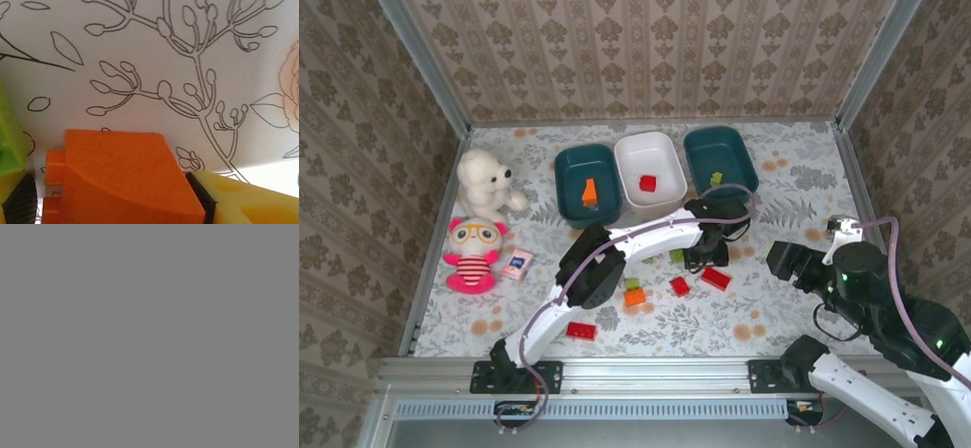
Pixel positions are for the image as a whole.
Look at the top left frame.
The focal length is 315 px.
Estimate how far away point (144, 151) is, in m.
0.08
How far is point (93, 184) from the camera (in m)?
0.07
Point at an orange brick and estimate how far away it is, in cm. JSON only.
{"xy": [121, 192], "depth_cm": 6.7}
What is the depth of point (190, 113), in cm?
9.2
